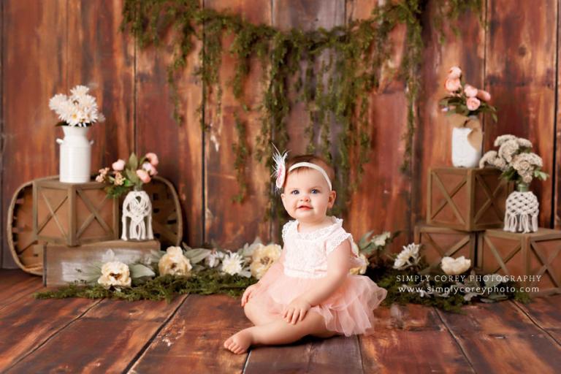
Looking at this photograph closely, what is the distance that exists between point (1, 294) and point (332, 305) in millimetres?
1327

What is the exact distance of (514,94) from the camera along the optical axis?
2.97 metres

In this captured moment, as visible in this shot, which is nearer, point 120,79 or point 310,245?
point 310,245

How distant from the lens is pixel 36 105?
3.14 metres

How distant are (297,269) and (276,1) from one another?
4.50 feet

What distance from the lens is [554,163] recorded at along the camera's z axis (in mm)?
2961

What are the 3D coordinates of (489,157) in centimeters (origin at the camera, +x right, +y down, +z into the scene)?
(82, -12, 271)

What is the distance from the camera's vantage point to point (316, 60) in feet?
10.0

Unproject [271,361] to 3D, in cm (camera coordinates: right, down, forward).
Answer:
(-2, 46, 184)

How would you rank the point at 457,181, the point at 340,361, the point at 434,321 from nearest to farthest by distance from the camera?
1. the point at 340,361
2. the point at 434,321
3. the point at 457,181

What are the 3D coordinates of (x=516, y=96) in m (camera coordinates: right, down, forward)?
(1.02, -0.39, 2.97)

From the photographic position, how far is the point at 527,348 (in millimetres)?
1967

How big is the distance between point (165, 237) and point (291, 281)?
1.07 m

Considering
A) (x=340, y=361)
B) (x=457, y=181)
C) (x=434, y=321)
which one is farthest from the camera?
(x=457, y=181)

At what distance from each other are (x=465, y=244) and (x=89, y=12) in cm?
192

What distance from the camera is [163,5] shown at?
120 inches

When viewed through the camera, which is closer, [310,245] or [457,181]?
[310,245]

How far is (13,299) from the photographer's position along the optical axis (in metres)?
2.53

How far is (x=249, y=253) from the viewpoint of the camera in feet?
9.60

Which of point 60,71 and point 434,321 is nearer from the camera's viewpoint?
point 434,321

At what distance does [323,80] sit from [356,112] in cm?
20

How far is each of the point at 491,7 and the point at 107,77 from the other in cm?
172

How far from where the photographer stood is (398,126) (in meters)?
3.05
